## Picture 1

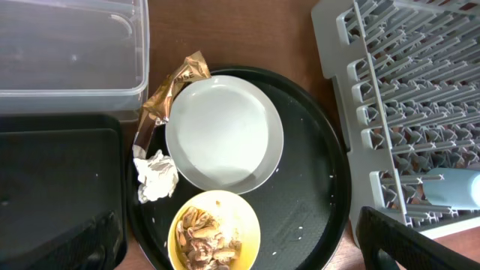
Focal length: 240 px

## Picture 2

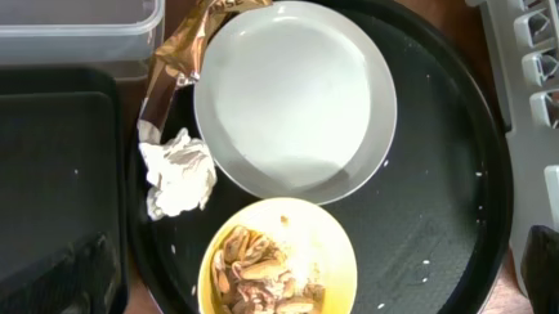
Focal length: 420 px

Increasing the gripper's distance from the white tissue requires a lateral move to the right.
